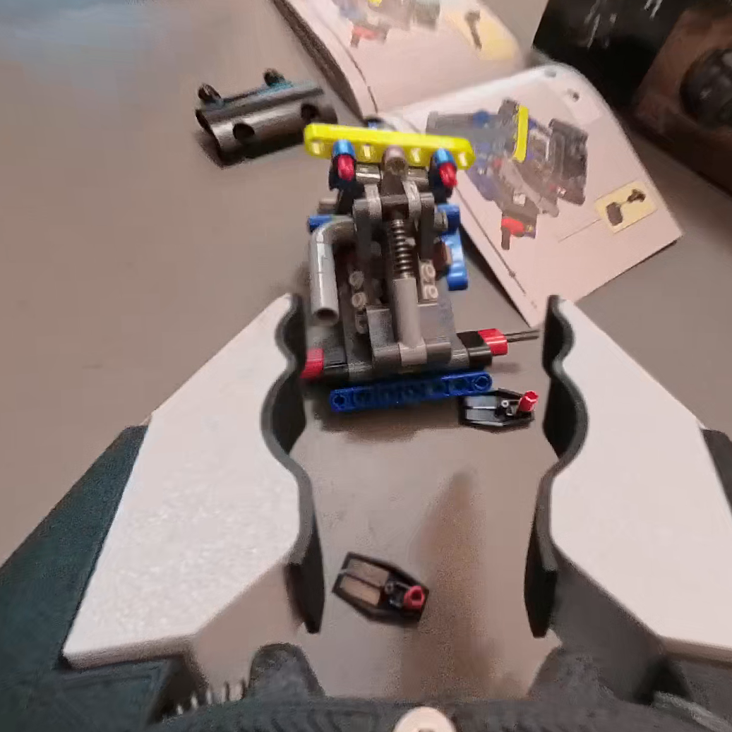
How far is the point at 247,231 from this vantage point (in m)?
0.232

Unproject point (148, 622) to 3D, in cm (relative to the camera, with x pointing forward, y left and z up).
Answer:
(6.7, 2.4, -2.8)

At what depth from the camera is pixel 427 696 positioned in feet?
0.541

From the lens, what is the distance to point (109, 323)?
0.676ft

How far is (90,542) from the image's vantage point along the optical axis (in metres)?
0.076

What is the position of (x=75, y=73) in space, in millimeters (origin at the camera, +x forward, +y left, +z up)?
(258, 124, 127)

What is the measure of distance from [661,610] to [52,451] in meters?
0.177

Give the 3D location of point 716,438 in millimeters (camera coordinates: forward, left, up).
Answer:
(83, -55, -11)

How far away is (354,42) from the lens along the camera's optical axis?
278mm

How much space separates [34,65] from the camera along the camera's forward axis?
257 millimetres

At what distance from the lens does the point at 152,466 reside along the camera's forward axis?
0.285 feet

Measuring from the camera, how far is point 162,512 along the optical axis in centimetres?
8.0

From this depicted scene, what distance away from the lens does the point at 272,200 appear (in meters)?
0.241
